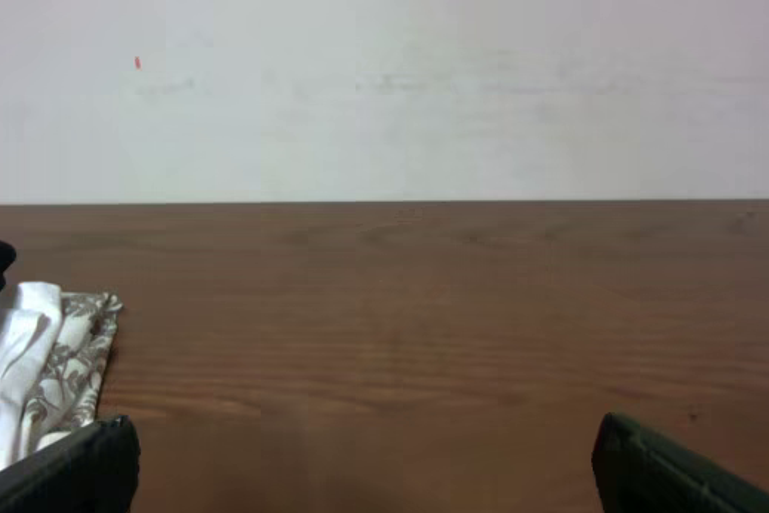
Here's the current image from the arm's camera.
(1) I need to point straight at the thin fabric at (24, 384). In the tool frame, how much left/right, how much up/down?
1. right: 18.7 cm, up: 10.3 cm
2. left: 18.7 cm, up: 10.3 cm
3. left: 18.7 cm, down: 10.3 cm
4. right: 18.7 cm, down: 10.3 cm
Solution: 3
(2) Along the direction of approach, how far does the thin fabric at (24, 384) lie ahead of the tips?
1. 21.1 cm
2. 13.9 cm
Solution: 2
